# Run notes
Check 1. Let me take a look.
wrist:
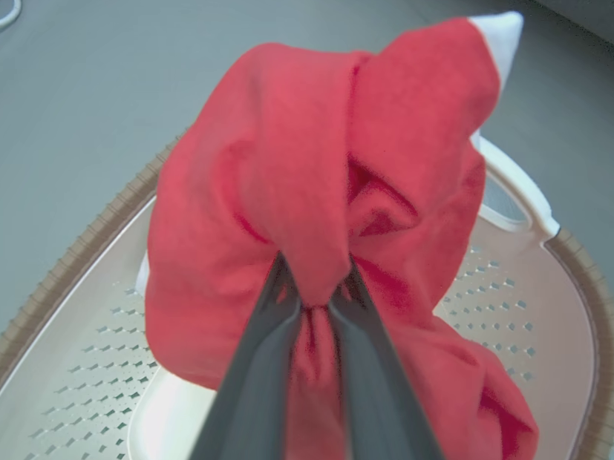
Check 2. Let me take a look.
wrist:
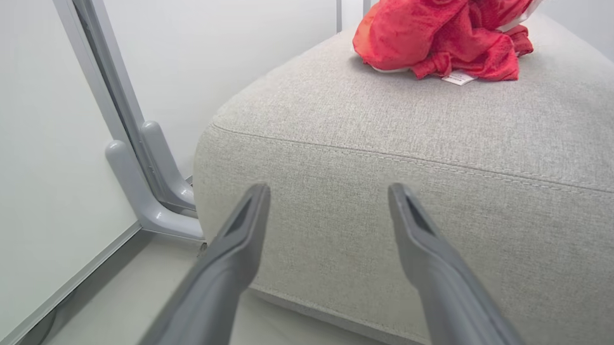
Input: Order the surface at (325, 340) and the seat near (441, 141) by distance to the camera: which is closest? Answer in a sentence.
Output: Measured from the camera, the closer of the surface at (325, 340) and the seat near (441, 141) is the seat near (441, 141).
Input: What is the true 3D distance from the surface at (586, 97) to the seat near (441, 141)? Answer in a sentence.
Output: The 3D distance between the surface at (586, 97) and the seat near (441, 141) comes to 15.8cm.
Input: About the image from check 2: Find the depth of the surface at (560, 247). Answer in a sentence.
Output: The photo places the surface at (560, 247) at a depth of 21.3cm.
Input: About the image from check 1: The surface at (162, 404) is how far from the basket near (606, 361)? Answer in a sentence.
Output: The distance separating the basket near (606, 361) and the surface at (162, 404) is roughly 29.0cm.
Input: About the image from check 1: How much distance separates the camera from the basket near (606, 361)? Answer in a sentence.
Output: Along the camera's viewing axis, the basket near (606, 361) is 14.5cm out.
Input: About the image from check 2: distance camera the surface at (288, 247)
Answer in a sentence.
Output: In camera coordinates, the surface at (288, 247) has a depth of 34.1cm.
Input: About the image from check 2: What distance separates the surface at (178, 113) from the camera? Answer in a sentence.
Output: The surface at (178, 113) has a depth from the camera of 67.2cm.
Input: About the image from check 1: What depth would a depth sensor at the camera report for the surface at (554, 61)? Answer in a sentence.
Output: The surface at (554, 61) sits 35.0cm from the camera.
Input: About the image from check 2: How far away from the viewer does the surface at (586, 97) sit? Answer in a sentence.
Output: The camera sees the surface at (586, 97) at a depth of 26.4cm.
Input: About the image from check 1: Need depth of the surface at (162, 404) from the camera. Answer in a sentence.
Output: The surface at (162, 404) is at a depth of 28.6cm.
